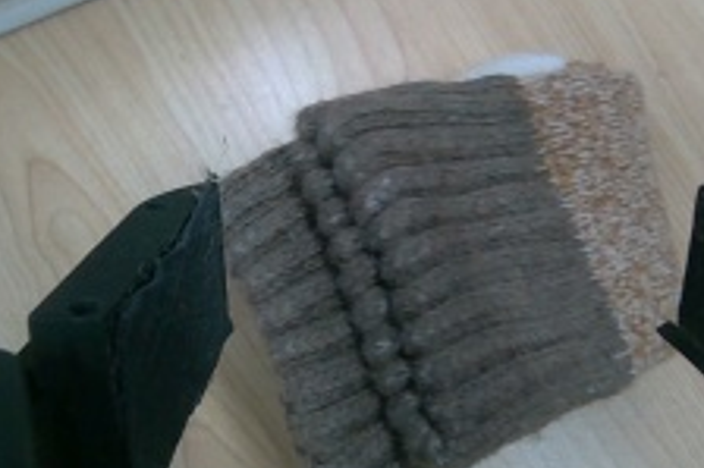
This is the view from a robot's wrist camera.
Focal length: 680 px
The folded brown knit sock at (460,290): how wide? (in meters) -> Around 0.081 m across.
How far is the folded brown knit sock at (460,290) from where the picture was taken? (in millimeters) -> I'd say 146 mm.
